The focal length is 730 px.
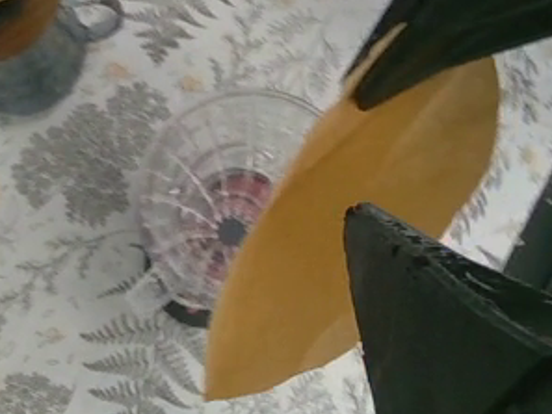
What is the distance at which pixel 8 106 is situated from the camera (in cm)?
50.0

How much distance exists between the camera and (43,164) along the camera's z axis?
0.521 m

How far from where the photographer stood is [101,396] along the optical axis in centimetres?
49.4

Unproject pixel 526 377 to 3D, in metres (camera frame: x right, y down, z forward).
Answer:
(0.026, 0.018, 0.084)

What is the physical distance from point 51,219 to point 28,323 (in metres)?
0.075

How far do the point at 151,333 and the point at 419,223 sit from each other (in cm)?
32.3

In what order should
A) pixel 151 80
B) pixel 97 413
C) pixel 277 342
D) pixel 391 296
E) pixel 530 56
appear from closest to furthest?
pixel 391 296 → pixel 277 342 → pixel 97 413 → pixel 151 80 → pixel 530 56

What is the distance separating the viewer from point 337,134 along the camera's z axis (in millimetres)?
227

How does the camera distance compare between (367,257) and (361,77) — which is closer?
(367,257)

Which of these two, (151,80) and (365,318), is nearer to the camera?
(365,318)

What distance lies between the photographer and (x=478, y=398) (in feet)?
0.316

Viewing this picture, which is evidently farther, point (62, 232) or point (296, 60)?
point (296, 60)

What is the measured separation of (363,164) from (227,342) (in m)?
0.067

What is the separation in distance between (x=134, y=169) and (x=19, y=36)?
14.1 centimetres

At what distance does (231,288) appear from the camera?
8.42 inches

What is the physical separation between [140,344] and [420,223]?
32.5cm

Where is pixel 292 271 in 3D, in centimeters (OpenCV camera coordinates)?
(0.4, 1.8, 21.5)

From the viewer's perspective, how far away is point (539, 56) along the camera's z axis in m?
0.619

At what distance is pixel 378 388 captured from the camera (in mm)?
136

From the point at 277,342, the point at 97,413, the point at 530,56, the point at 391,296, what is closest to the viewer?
the point at 391,296

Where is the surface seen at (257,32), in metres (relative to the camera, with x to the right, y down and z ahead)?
(-0.015, -0.140, 0.578)

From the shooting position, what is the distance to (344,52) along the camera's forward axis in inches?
23.12
